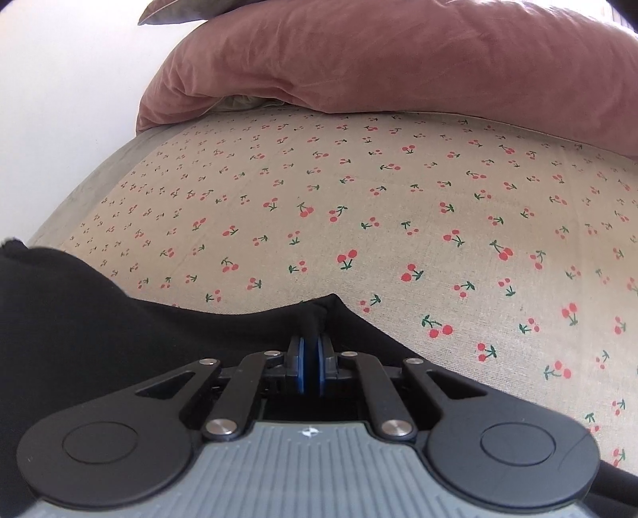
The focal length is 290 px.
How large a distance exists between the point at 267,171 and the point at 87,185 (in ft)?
1.503

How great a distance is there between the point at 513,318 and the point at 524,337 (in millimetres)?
13

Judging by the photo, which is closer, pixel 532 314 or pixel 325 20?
pixel 532 314

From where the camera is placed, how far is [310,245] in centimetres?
21.7

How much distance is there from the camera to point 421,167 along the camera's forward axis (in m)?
0.242

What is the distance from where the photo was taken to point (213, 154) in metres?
0.366

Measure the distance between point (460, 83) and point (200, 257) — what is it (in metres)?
0.307

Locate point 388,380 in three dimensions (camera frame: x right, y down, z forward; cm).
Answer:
(2.2, 3.0, 7.8)

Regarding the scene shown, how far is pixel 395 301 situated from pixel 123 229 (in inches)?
12.92

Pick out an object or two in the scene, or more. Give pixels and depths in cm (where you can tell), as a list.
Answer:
- sheet [398,207]: 21.8 cm
- pants [99,318]

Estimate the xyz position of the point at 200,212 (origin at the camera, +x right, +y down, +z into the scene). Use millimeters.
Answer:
(-110, -60, 284)

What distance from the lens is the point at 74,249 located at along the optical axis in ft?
1.077

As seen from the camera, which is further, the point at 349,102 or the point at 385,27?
the point at 349,102

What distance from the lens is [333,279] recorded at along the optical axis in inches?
7.58

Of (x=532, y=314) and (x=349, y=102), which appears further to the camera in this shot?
(x=349, y=102)

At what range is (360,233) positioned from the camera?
0.211m

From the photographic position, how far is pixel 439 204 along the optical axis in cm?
21.0

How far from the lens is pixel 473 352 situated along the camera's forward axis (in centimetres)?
13.7
